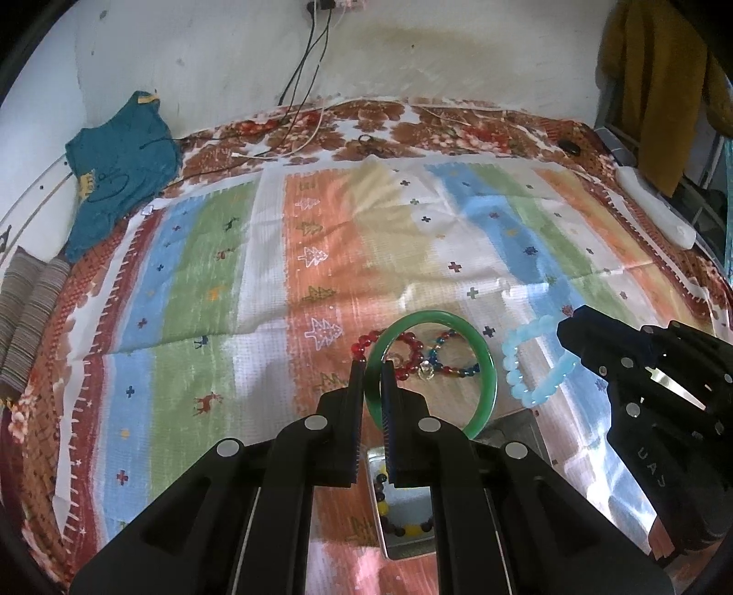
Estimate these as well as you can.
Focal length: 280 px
The camera sees pixel (489, 262) at a depth of 39 centimeters.
A straight line from pixel (403, 88) to pixel (265, 489) would be 102 centimeters long.
Measured point to point, pixel (489, 262) and pixel (163, 413) are 47 centimeters apart.
From pixel (368, 374) to pixel (553, 510) it is 9 centimeters.
Of pixel (403, 88) and pixel (368, 374), the shallower in depth is pixel (368, 374).
Out of pixel (163, 413) and pixel (265, 489), the one further from the camera is pixel (163, 413).
